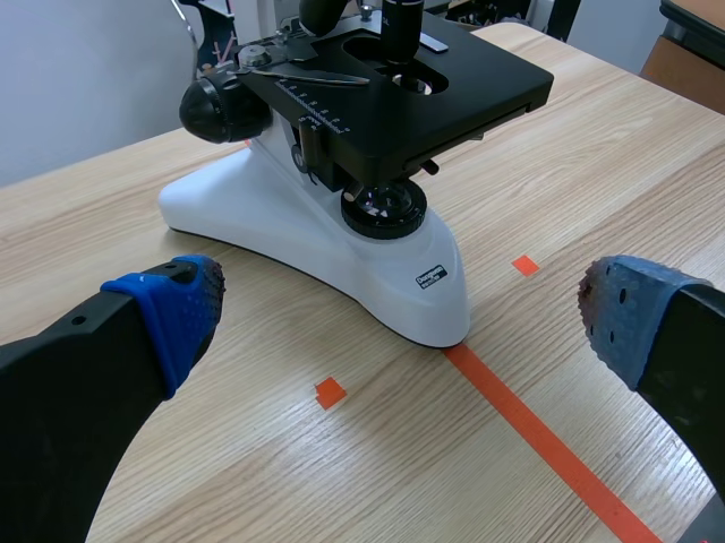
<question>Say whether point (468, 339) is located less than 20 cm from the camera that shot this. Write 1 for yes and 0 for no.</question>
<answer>0</answer>
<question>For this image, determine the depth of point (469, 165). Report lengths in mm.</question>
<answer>Around 506 mm.</answer>
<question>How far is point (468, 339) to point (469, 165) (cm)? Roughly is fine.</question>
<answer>Around 23 cm.</answer>
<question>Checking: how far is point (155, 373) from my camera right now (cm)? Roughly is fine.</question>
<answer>Around 9 cm.</answer>
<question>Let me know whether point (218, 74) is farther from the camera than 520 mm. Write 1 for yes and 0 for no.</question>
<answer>0</answer>
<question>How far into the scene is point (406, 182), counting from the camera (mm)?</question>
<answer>Around 348 mm.</answer>
